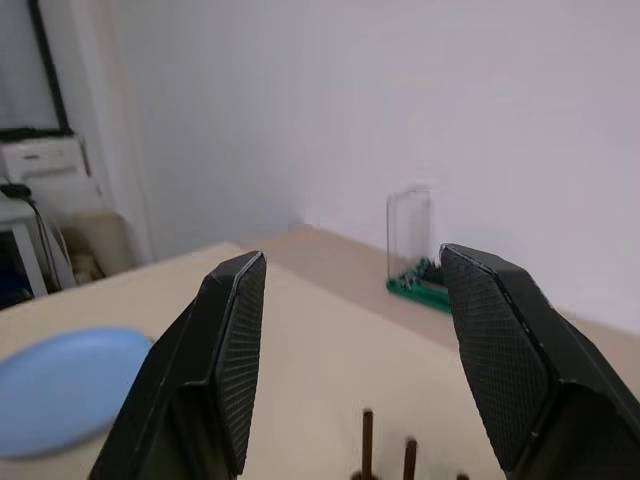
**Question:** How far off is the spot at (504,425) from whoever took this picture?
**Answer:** It's roughly 7.1 centimeters from the lens.

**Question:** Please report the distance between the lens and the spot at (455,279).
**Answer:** Depth: 9.5 centimeters.

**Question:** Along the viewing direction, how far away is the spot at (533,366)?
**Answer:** Looks like 6.3 centimeters.

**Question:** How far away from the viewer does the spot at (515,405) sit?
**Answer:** Estimated at 6.7 centimeters.

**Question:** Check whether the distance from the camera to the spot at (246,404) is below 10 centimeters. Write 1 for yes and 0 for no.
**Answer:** 1

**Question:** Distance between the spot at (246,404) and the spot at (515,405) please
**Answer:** I get 4.8 centimeters.

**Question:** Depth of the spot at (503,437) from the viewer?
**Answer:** I'd estimate 7.1 centimeters.

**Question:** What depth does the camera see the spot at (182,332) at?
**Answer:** About 6.7 centimeters from the camera.

